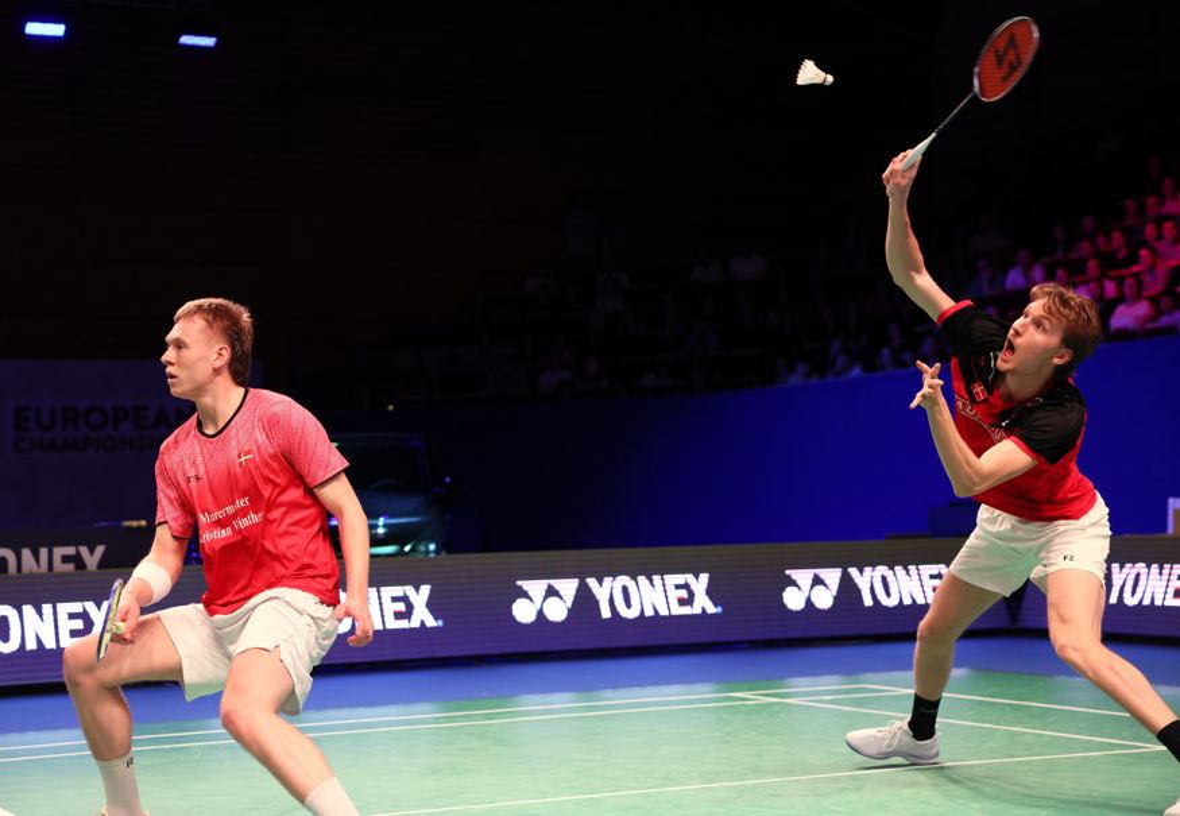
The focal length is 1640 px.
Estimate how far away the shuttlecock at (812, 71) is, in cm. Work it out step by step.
Opposite edges: (795, 77), (833, 77)
Real size ≈ 14.7 cm
Size in the image = 833 - 795 = 38 px
Distance = focal length · real size / size in the image = 1640 · 14.7 / 38 = 634.4 cm
